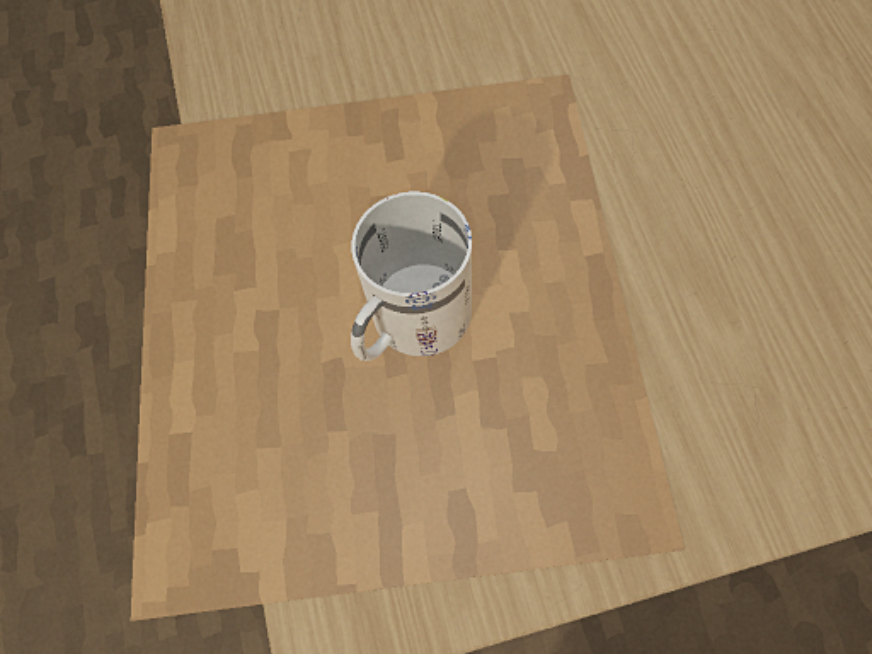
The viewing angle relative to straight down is 24°.
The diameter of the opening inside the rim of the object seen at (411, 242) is 3.3 inches.
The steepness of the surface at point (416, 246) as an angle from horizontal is 89°.
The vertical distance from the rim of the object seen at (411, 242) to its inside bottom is 4.2 inches.
